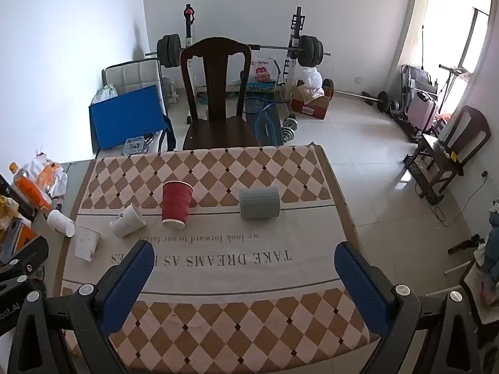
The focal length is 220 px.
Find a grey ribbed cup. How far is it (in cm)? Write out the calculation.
Location: (258, 203)
Edges: (239, 204), (280, 201)
Apparent size = sqrt((280 - 239)**2 + (204 - 201)**2) = 41 px
Real size ~ 10.5 cm
Distance = focal length * real size / apparent size = 220 * 10.5 / 41 = 56.3 cm
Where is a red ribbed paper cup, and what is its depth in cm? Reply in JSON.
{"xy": [176, 203], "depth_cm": 56.0}
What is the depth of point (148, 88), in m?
1.179
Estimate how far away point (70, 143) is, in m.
0.887
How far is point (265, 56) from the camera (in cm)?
208.7
